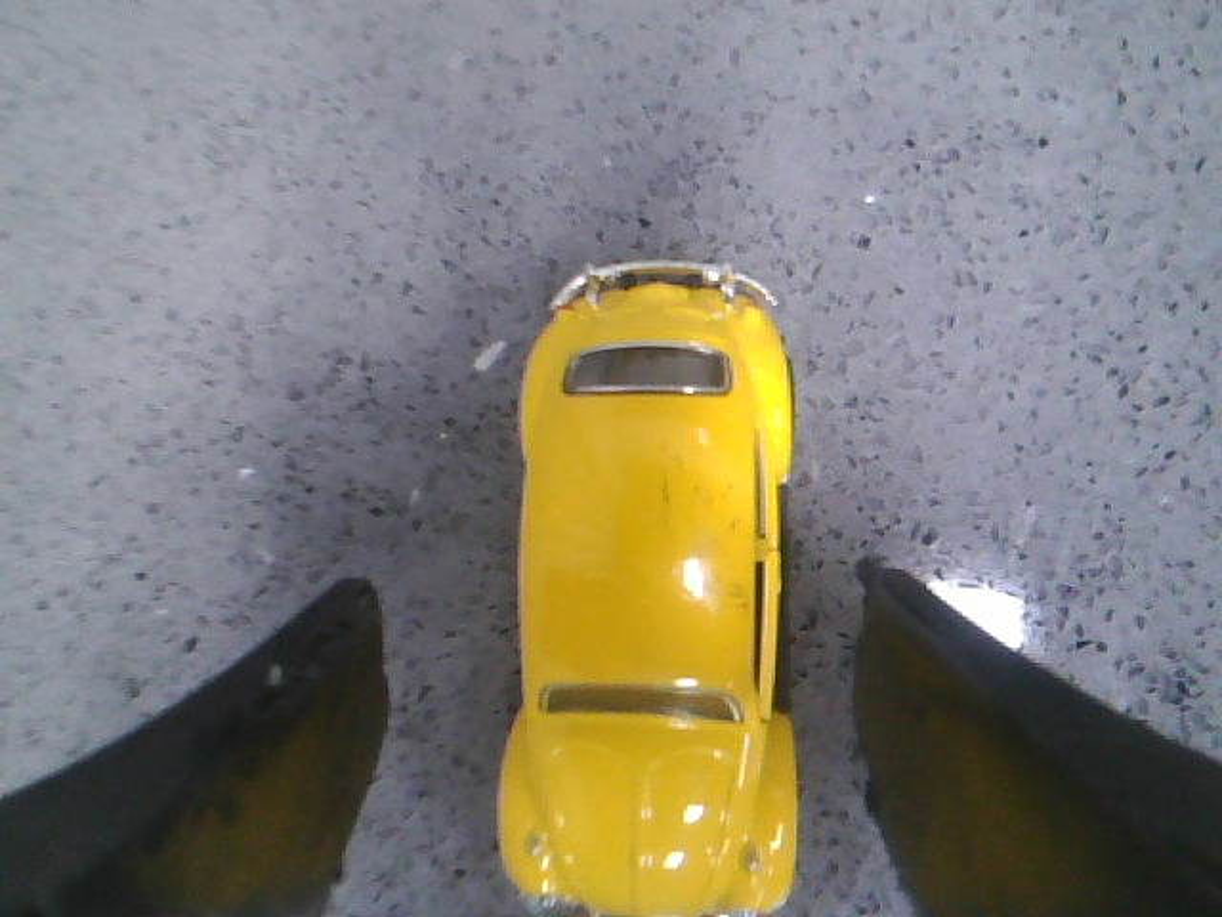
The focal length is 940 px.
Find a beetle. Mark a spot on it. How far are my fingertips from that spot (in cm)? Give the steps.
Where the fingertips would meet: at (609, 688), depth ≈ 11.6 cm
Beetle: at (646, 801), depth ≈ 12.3 cm
Forward = object depth − fingertip depth = 12.3 − 11.6 = 0.7 cm
Right of the fingertips ≈ 0.5 cm
Down from the fingertips ≈ 1.7 cm
Straight-line distance = √(forward² + right² + down²) = √(0.7² + 0.5² + 1.7²) = 1.9 cm
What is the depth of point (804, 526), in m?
0.18
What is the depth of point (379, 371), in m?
0.20
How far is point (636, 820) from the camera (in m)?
0.12
